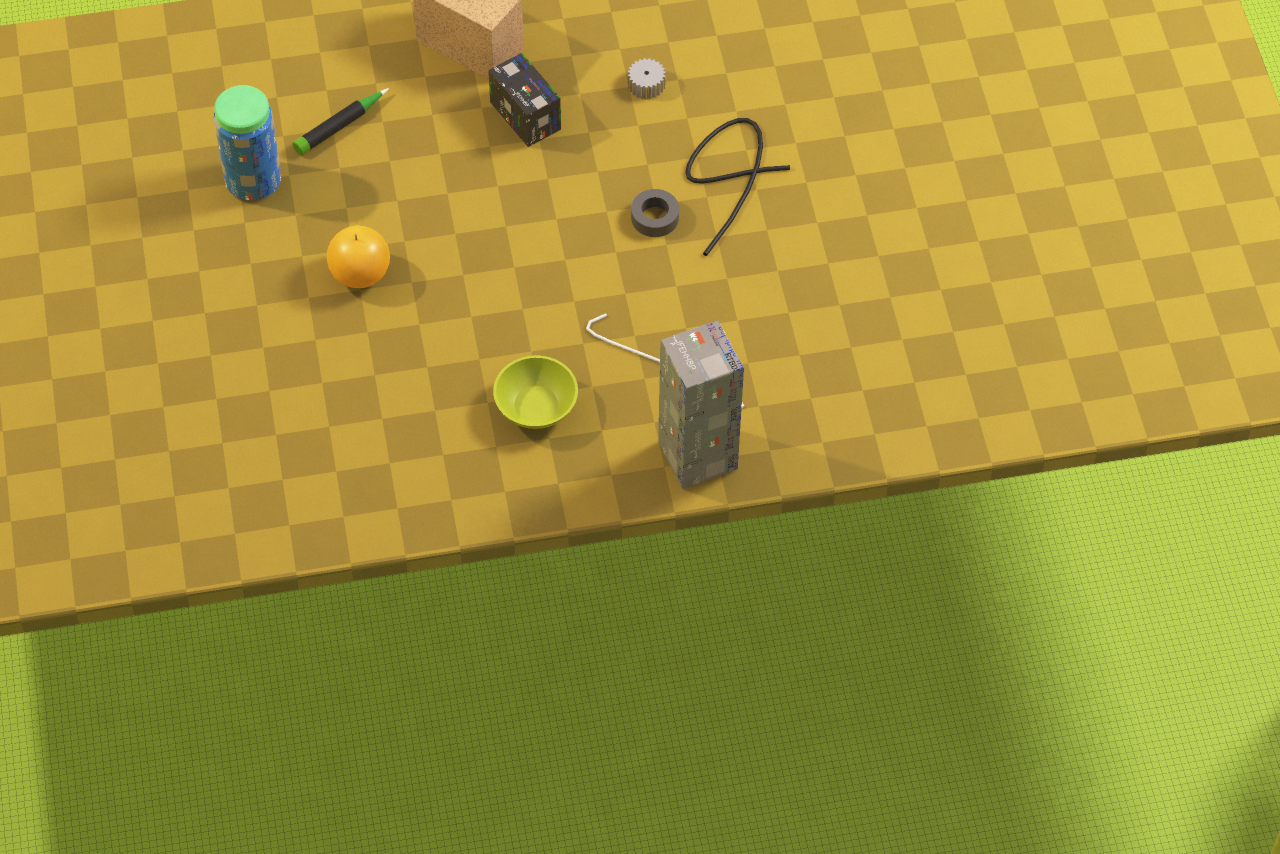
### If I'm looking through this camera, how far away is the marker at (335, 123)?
369 cm

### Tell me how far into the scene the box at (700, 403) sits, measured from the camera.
330 cm

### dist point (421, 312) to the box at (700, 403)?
42 cm

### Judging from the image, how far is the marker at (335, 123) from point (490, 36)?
21 cm

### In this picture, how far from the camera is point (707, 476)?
343 cm

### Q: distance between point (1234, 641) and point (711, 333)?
120 cm

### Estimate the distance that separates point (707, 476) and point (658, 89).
55 cm

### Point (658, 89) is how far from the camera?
373 cm

